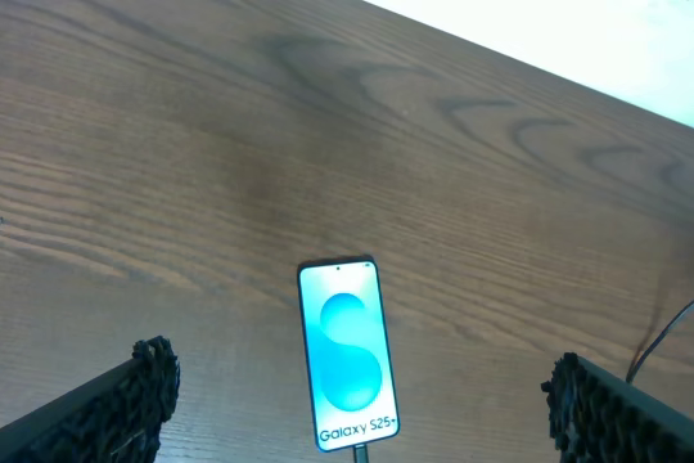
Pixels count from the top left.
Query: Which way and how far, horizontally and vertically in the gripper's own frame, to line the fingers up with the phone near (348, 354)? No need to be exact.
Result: Aligning the claw with the phone near (348, 354) in the gripper frame takes 12 mm left and 186 mm down.
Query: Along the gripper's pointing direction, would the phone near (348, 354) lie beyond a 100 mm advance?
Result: yep
